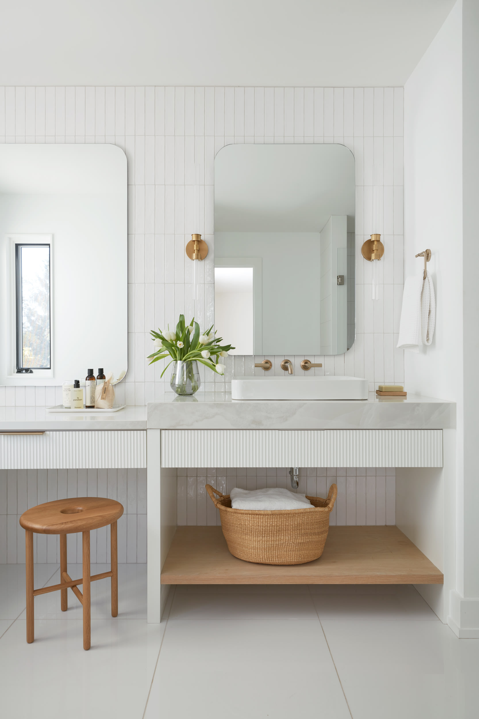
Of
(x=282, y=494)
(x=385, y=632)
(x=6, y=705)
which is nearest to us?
(x=6, y=705)

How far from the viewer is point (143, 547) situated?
2.54 m

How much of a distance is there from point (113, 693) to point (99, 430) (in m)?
0.90

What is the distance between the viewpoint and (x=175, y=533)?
2.44 m

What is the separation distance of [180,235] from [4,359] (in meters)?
1.12

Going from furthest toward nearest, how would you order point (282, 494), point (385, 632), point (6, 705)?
point (282, 494), point (385, 632), point (6, 705)

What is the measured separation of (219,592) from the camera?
7.27ft

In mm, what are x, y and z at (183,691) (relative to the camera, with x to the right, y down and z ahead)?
(-179, 1059, 1544)

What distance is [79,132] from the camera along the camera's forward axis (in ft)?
8.20

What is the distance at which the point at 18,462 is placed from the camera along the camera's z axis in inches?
77.3

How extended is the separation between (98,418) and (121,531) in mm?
822

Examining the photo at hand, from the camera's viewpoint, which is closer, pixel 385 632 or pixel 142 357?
pixel 385 632

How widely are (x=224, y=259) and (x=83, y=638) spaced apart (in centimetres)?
176

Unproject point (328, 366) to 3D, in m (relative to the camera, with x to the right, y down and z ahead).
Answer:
(0.47, 0.04, 2.53)

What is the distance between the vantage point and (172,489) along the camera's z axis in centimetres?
236

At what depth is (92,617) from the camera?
6.61 ft

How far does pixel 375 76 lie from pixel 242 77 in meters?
0.67

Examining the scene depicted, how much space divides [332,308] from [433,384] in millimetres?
642

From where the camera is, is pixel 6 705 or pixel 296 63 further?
pixel 296 63

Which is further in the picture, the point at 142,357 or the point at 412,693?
the point at 142,357

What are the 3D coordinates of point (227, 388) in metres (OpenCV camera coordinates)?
(-0.07, 0.16, 2.55)

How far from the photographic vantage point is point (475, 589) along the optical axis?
1.86 metres

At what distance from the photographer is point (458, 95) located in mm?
1884
